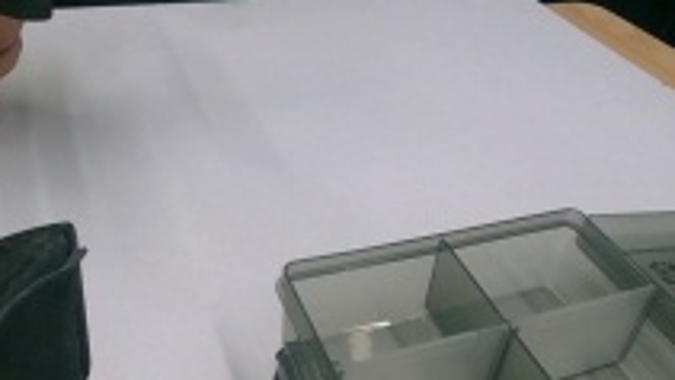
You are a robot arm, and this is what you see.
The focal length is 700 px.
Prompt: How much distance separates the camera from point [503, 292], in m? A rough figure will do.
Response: Maybe 0.30 m.

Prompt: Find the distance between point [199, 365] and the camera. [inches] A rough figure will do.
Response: Around 10 in.

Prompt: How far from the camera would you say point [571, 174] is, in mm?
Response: Close to 389 mm.

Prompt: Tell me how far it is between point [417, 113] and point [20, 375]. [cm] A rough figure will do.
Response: Just about 38 cm.

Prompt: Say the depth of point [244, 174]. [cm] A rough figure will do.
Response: Roughly 36 cm from the viewpoint.

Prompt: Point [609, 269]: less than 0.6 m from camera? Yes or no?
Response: yes

